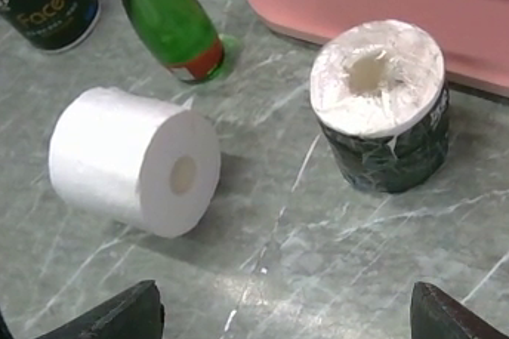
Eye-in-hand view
From the viewpoint of someone looking out from the camera, is the white paper-towel roll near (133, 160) on their left or right? -> left
Which direction, left or right, do you sweep the white paper-towel roll to get it closer to the gripper, as the camera sees it? -> right
